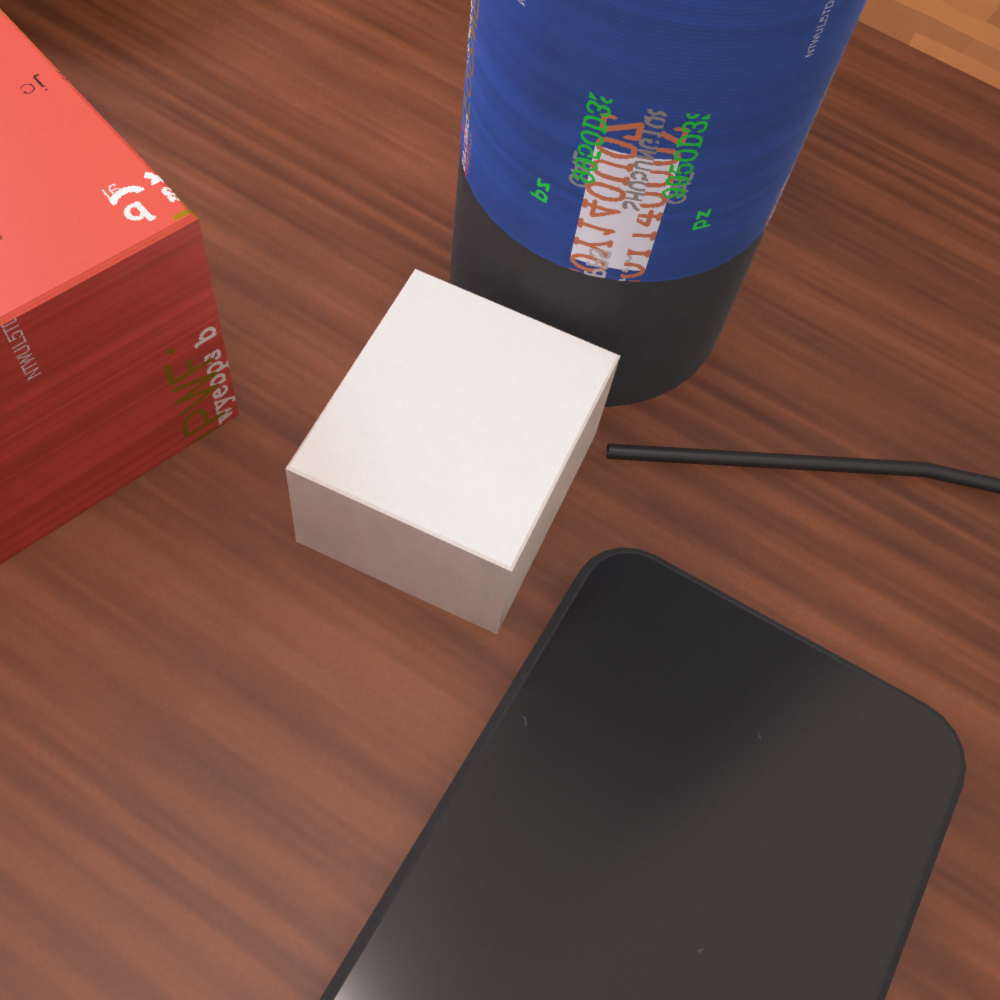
Query: How far is the spot at (x=473, y=284) from where the picture was taken?
A. 14.8 centimetres
B. 32.9 centimetres
C. 9.9 centimetres
D. 22.1 centimetres
Result: D.
Query: How far is the block @ (x=449, y=448) from where the picture was taken?
A. 19.1 centimetres
B. 10.1 centimetres
Result: A.
Query: How far is the spot at (x=481, y=192) from where the picture was taken?
A. 1.9 centimetres
B. 9.2 centimetres
C. 4.2 centimetres
D. 19.9 centimetres
Result: D.
Query: How far is the spot at (x=923, y=725) from where the picture was taken?
A. 19.6 centimetres
B. 35.6 centimetres
Result: A.
